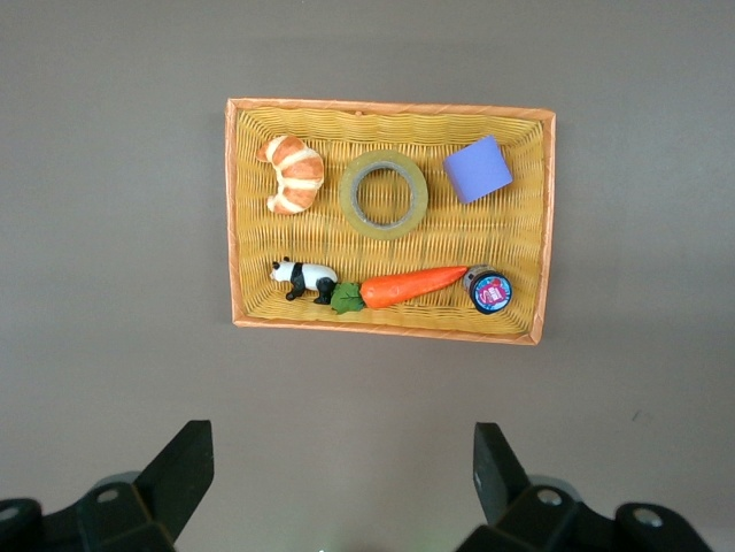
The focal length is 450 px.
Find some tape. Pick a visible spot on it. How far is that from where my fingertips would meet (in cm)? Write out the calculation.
Where the fingertips would meet: at (343, 449), depth ≈ 16.4 cm
Tape: at (376, 160), depth ≈ 55.0 cm
Forward = object depth - fingertip depth = 55.0 - 16.4 = 38.6 cm
Right of the fingertips ≈ 1.6 cm
Down from the fingertips ≈ -21.1 cm
Distance = √(forward² + right² + down²) = √(38.6² + 1.6² + (-21.1)²) = 44.0 cm
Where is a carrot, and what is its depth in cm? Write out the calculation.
Location: (381, 292)
Opposite edges: (361, 295), (458, 279)
Size in pixels = √((458 - 361)² + (295 - 279)²) = 98 px
Actual size ≈ 13.2 cm
Distance from the camera = focal length · actual size / size in pixels = 450 · 13.2 / 98 = 60.6 cm
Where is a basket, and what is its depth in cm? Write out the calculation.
Location: (501, 230)
Opposite edges: (228, 214), (552, 226)
Size in pixels = √((552 - 228)² + (226 - 214)²) = 324 px
Actual size ≈ 40.0 cm
Distance from the camera = focal length · actual size / size in pixels = 450 · 40.0 / 324 = 55.6 cm
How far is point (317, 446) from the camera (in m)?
0.663
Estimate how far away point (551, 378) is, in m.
0.627
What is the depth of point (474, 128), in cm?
55.0
